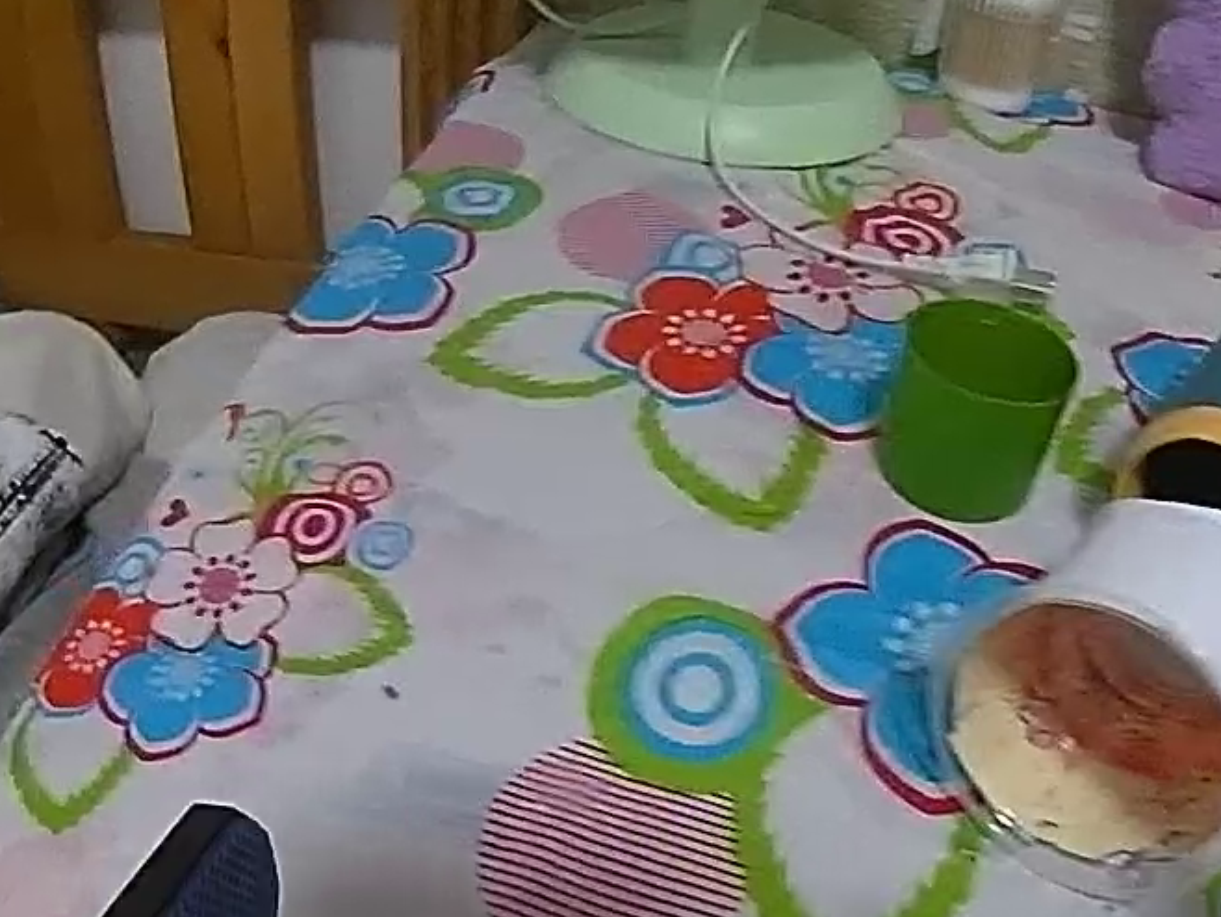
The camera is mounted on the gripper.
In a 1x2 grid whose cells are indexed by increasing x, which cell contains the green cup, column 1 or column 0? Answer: Column 1
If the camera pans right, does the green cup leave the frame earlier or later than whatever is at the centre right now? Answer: Later
